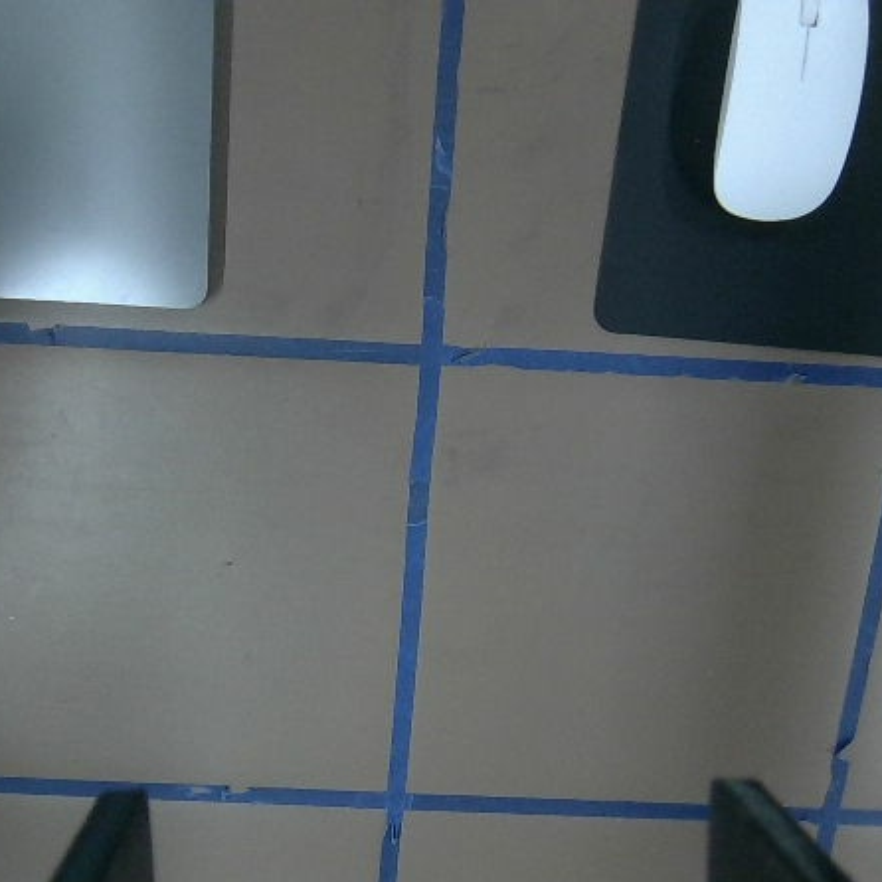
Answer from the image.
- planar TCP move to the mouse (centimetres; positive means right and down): [+17.5, -21.2]
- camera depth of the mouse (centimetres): 39.0
